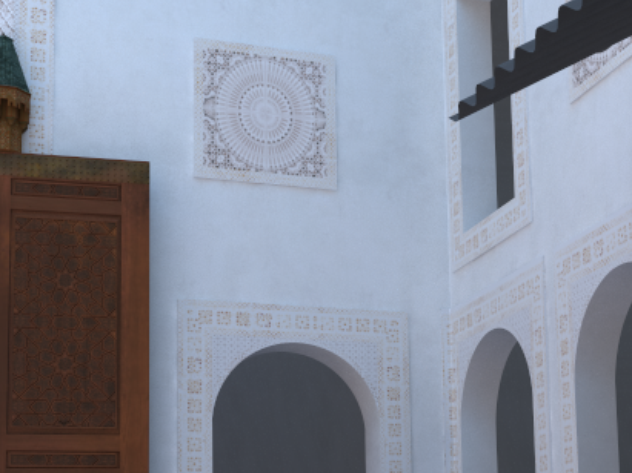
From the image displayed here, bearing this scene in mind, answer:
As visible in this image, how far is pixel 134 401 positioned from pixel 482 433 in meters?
1.34

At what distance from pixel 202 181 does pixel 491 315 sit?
1.20 meters

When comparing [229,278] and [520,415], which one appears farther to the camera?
[520,415]

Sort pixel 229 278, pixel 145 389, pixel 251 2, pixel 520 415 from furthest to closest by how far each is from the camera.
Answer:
pixel 520 415 > pixel 251 2 > pixel 229 278 > pixel 145 389

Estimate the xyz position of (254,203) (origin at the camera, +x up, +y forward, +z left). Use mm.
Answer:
(119, 5221, 229)

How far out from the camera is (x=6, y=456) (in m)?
4.63

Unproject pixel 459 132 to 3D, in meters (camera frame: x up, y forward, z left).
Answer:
(0.40, 5.39, -0.57)

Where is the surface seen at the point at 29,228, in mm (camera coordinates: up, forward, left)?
(19, 4861, 991)

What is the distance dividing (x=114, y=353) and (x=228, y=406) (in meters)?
2.59

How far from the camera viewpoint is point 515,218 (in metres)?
4.79

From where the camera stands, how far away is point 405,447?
512 cm

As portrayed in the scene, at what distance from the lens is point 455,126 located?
213 inches

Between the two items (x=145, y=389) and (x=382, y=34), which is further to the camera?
(x=382, y=34)

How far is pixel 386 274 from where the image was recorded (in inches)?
209

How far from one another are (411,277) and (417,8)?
113cm

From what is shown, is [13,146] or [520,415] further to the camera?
[520,415]

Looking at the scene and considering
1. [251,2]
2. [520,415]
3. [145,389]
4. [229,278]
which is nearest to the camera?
[145,389]

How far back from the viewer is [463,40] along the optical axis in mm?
5484

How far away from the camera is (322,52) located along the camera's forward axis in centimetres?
547

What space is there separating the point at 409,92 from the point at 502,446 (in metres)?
2.90

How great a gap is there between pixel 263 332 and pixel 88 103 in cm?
105

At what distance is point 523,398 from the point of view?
7837mm

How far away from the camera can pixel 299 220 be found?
5253 millimetres
